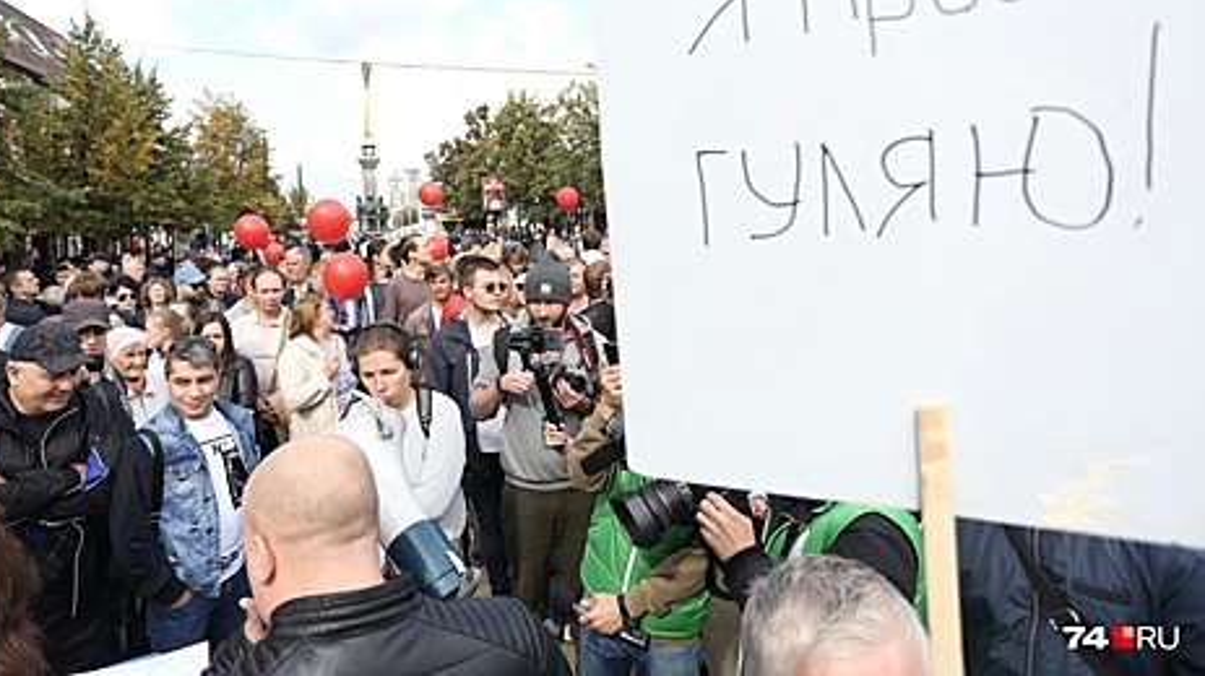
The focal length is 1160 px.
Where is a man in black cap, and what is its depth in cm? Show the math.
Location: (542, 440)
Edges: (545, 263), (553, 627)
Size in the image = sqrt((553 - 545)^2 + (627 - 263)^2) = 364 px
Physical size: about 134.5 cm
Distance from the camera = focal length * physical size / size in the image = 1160 * 134.5 / 364 = 428.6 cm
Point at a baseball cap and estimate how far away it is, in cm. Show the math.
Location: (50, 347)
Edges: (14, 341), (89, 360)
Size in the image = sqrt((89 - 14)^2 + (360 - 341)^2) = 77 px
Physical size: about 23.0 cm
Distance from the camera = focal length * physical size / size in the image = 1160 * 23.0 / 77 = 346.5 cm
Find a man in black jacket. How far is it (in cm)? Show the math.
Location: (456, 383)
Edges: (467, 256), (495, 596)
Size in the image = sqrt((495 - 467)^2 + (596 - 256)^2) = 341 px
Physical size: about 143.5 cm
Distance from the camera = focal length * physical size / size in the image = 1160 * 143.5 / 341 = 488.2 cm
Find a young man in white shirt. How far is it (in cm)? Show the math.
Location: (188, 505)
Edges: (180, 646), (193, 339)
Size in the image = sqrt((193 - 180)^2 + (646 - 339)^2) = 307 px
Physical size: about 92.7 cm
Distance from the camera = focal length * physical size / size in the image = 1160 * 92.7 / 307 = 350.3 cm
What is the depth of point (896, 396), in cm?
180.3
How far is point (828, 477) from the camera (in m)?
1.85
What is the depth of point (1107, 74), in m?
1.68
